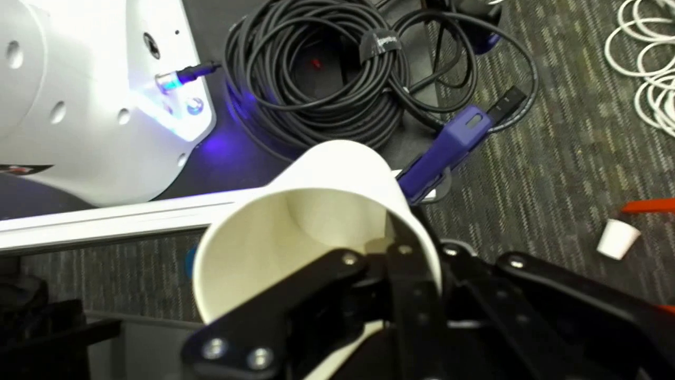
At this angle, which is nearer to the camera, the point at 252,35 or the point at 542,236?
the point at 252,35

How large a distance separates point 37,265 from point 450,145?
1.644m

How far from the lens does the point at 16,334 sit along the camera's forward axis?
1.130m

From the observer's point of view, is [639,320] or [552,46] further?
[552,46]

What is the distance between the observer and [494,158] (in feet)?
4.022

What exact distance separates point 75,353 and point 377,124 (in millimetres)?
1349

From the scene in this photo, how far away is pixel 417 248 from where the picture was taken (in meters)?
0.129

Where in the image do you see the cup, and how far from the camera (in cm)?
(295, 221), 20.8 cm

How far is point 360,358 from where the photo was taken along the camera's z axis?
0.084 meters

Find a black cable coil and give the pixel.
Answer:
(316, 69)

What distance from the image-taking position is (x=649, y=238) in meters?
1.125

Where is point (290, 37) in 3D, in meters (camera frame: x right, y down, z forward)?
(-0.038, -0.121, 0.307)

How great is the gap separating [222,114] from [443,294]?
303mm

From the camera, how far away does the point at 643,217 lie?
3.734 feet

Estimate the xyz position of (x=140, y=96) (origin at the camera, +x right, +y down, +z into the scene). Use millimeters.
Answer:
(-149, -71, 293)

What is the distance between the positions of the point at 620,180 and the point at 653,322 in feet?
4.343

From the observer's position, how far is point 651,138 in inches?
46.24

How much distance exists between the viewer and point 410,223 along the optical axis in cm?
12.6
